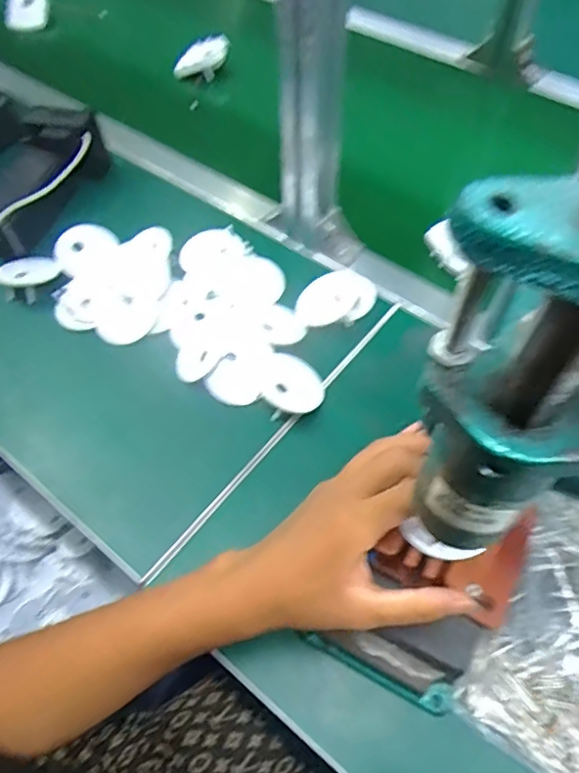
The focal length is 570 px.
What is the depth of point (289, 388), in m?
0.496
